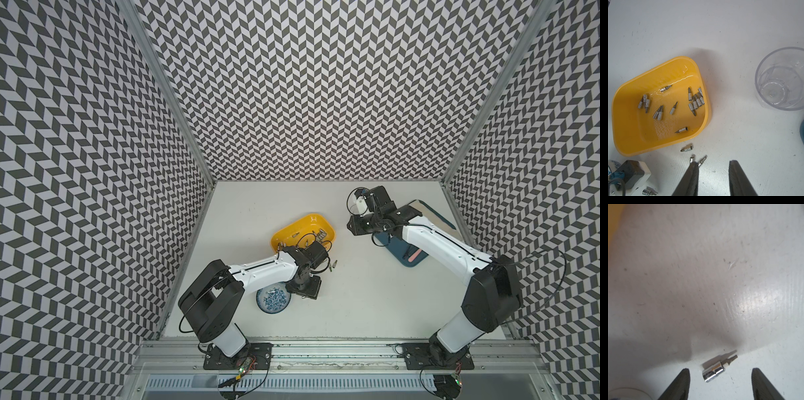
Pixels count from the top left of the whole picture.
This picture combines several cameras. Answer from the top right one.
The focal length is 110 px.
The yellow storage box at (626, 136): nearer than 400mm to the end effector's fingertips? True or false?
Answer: True
